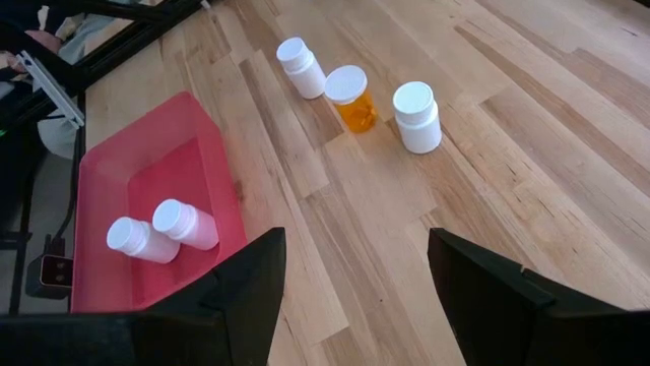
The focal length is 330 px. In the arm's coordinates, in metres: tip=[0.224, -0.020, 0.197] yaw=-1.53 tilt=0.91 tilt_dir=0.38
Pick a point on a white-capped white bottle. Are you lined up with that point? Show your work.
White-capped white bottle: pixel (303, 70)
Spot straight below the gripper: (440, 311)
Gap right in the picture: about -0.112 m
Gap up in the picture: about 0.265 m
Picture right, in the arm's axes = (cos(yaw), sin(yaw)) = (cos(-1.53), sin(-1.53)) = (0.041, -0.999)
Picture up, in the arm's axes = (-sin(yaw), cos(yaw)) = (0.999, 0.041)
Move = gap right * picture right + gap up * picture up = -0.112 * (0.041, -0.999) + 0.265 * (0.999, 0.041) = (0.260, 0.123) m
Target = tip + move = (0.224, -0.020) + (0.260, 0.123) = (0.484, 0.103) m
Length of the move = sqrt(0.260^2 + 0.123^2) = 0.288 m
Lined up (within 0.02 m)? 0.288 >= 0.02, so no
